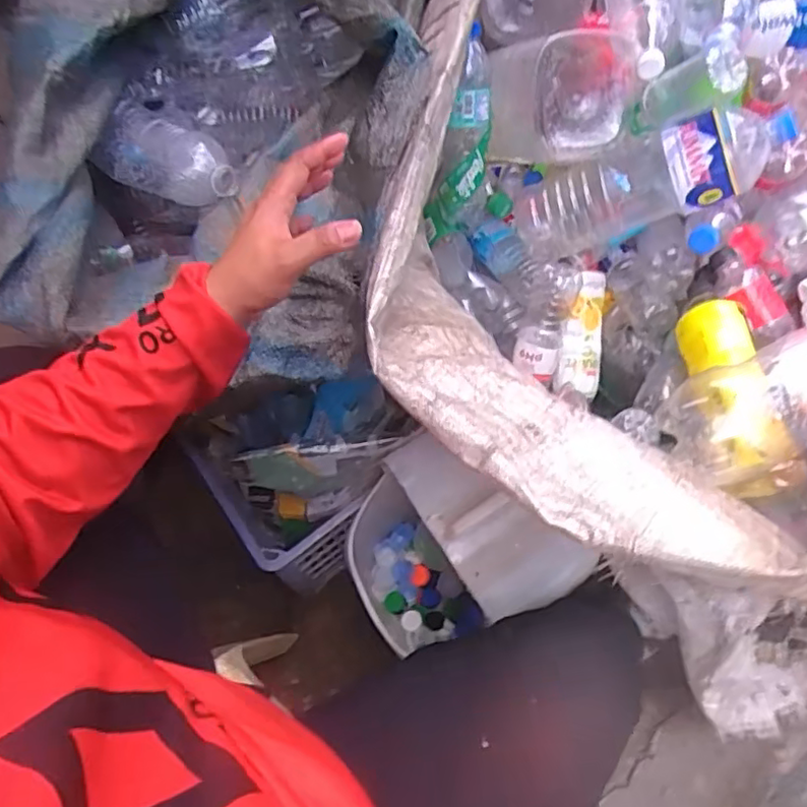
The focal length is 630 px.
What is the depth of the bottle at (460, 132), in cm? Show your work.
Opposite edges: (480, 29), (427, 237)
Actual size ≈ 27.7 cm
Size in the image = √((480 − 427)² + (237 − 29)²) = 215 px
Distance from the camera = focal length × actual size / size in the image = 630 × 27.7 / 215 = 81.2 cm
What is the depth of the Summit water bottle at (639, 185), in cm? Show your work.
Opposite edges: (517, 234), (795, 120)
Actual size ≈ 37.2 cm
Size in the image = √((795 − 517)² + (234 − 120)²) = 300 px
Distance from the camera = focal length × actual size / size in the image = 630 × 37.2 / 300 = 78.1 cm
